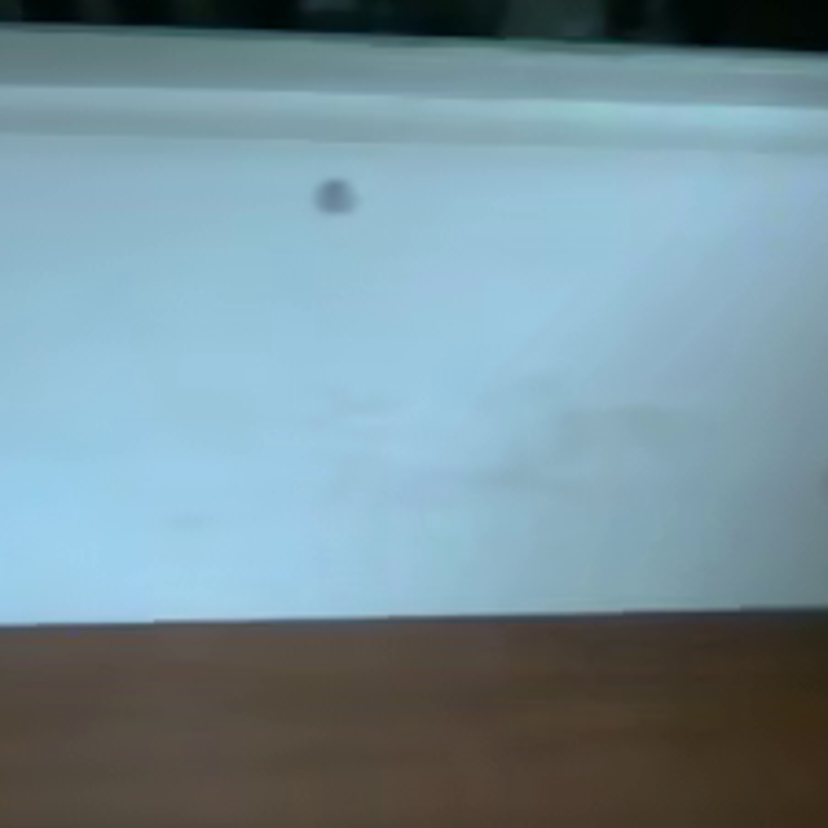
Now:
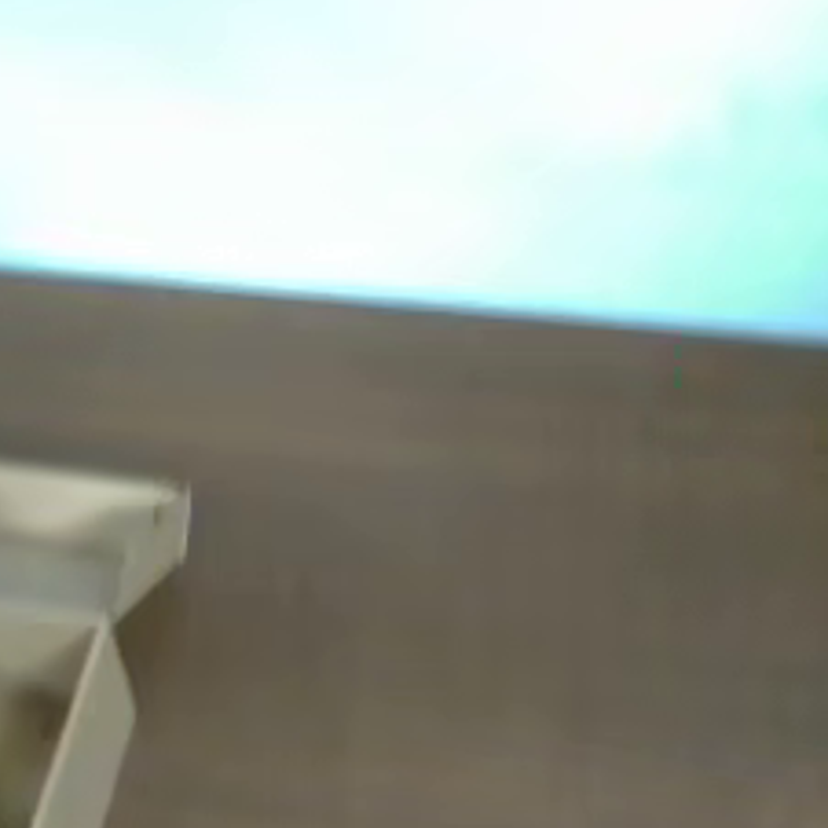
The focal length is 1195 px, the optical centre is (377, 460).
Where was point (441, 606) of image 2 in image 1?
out of view
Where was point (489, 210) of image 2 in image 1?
[327, 532]
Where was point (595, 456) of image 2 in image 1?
[463, 774]
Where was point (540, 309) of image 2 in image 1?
[384, 615]
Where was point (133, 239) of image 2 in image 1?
out of view
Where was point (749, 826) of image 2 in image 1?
out of view
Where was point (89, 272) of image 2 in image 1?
out of view
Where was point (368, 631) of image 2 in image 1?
out of view
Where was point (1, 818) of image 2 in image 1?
out of view
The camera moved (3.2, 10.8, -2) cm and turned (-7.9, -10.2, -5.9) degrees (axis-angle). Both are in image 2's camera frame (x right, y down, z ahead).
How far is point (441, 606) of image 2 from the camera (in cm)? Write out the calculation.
Match in image 1: out of view, so can't triangulate
Estimated depth ≈ 69.7 cm
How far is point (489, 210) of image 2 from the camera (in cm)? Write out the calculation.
Match in image 1: (327, 532)
Lens distortion: small
Corrected for the turn = (327, 532) rotated by (7.9, 10.2, 5.9) degrees = (542, 372)
Disparity in y = 372 - 210 = 162 px
Pixels from centre = 372 - 460 = -88 px
Depth = (focal length · move down - pixels from centre · move ahead) / disparity = (1195 · 10.8 - (-88) · (-2)) / 162 = (12906 - 176) / 162 = 12730 / 162 = 78.6 cm
